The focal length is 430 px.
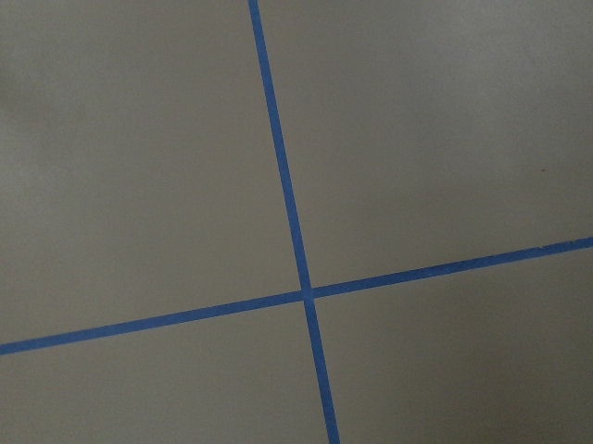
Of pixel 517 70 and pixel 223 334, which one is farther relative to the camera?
pixel 517 70

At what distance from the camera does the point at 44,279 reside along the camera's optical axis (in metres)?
0.42

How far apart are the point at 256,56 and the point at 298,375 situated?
32.7cm

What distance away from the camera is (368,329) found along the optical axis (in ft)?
1.36

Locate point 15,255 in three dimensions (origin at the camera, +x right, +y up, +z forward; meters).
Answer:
(-0.279, -0.031, 0.425)

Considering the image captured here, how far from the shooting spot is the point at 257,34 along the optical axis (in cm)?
46.0

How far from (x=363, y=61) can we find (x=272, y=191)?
170 mm

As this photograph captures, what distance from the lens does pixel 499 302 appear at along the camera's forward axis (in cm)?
41.8

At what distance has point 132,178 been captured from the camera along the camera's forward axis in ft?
1.43

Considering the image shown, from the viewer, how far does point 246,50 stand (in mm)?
458

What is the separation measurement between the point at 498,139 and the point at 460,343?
0.691 ft

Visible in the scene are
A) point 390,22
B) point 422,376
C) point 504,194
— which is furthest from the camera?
point 390,22

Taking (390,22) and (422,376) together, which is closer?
(422,376)

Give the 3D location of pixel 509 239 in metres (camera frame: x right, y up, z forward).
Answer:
(0.211, -0.015, 0.428)

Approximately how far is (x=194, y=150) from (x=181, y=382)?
0.749 ft

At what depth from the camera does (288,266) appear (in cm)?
42.4

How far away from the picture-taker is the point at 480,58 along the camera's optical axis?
0.46 meters

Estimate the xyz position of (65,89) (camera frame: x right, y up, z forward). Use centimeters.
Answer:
(-24.3, 14.2, 45.1)

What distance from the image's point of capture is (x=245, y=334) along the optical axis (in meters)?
0.41

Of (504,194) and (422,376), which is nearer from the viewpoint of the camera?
(422,376)

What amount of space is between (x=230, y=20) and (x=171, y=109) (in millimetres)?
116

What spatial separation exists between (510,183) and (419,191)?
94 mm

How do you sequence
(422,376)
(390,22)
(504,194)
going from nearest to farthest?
(422,376)
(504,194)
(390,22)
